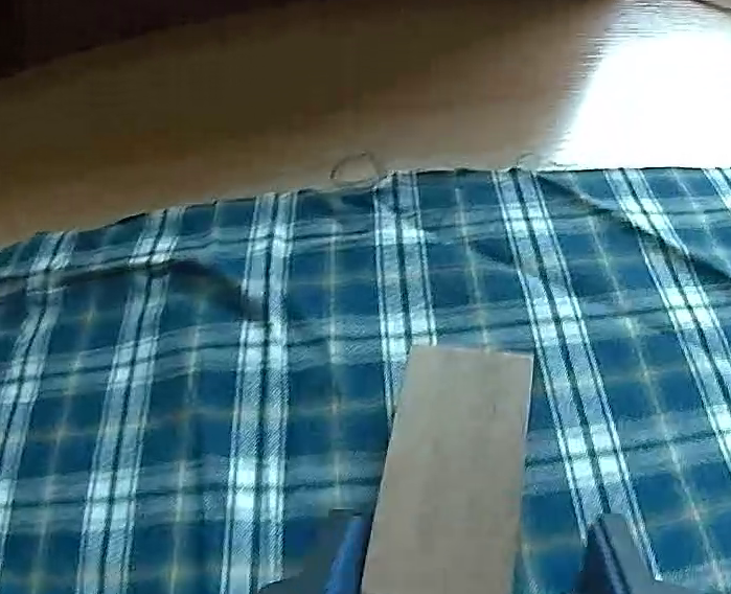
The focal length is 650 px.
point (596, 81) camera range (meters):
0.23
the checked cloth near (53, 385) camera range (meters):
0.15
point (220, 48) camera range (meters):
0.28
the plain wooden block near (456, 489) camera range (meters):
0.10
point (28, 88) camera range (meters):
0.29
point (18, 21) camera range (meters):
0.34
